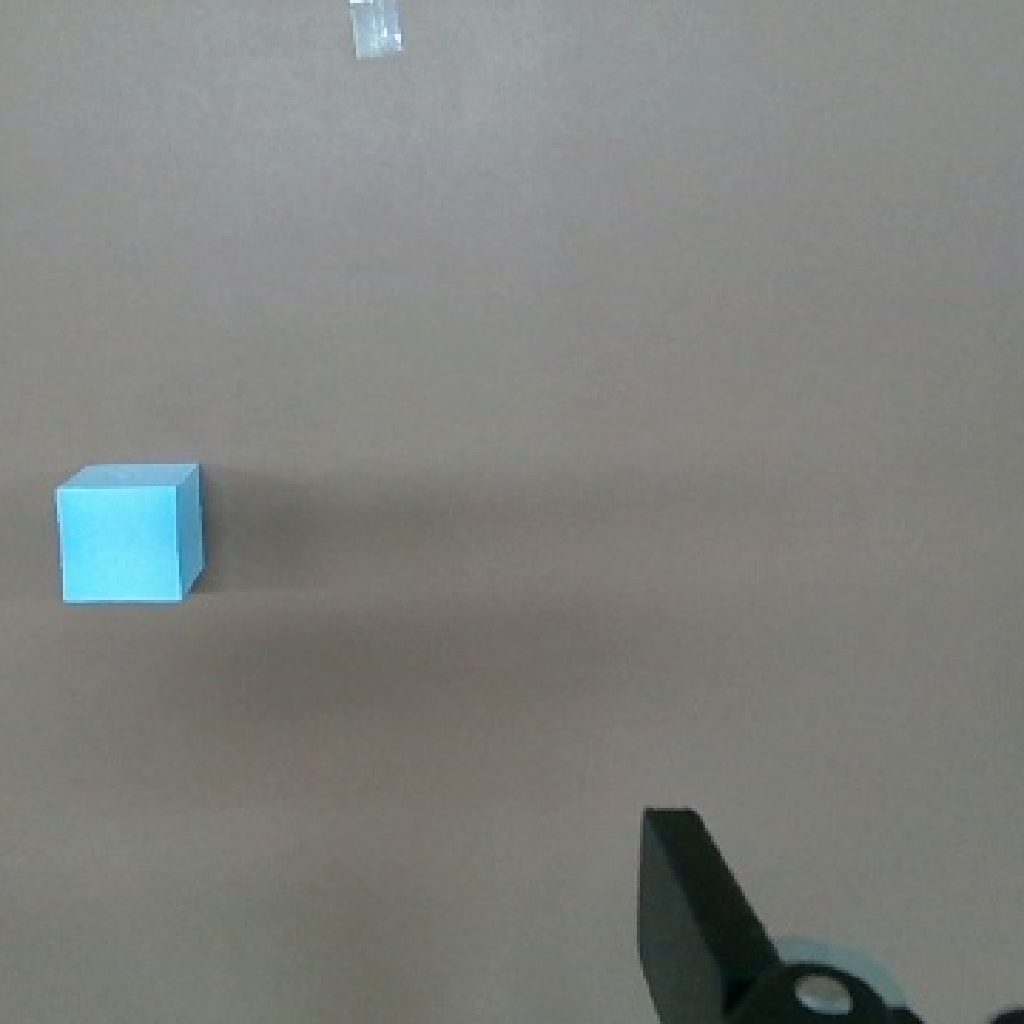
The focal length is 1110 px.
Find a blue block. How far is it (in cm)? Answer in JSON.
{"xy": [132, 516], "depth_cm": 54.5}
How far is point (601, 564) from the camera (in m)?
0.610
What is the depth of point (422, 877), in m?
0.643
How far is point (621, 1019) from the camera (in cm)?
65.8
